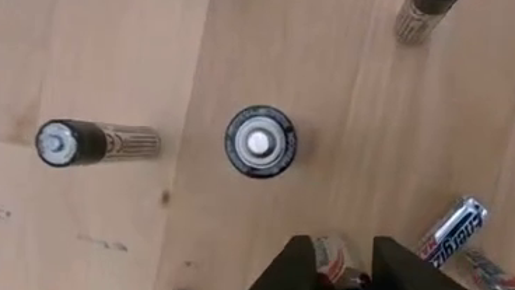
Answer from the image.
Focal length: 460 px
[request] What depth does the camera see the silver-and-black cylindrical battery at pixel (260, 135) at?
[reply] 3.4 inches
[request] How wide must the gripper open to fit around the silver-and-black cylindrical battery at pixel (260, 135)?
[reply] 0.5 inches
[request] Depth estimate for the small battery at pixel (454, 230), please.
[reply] 4.9 inches
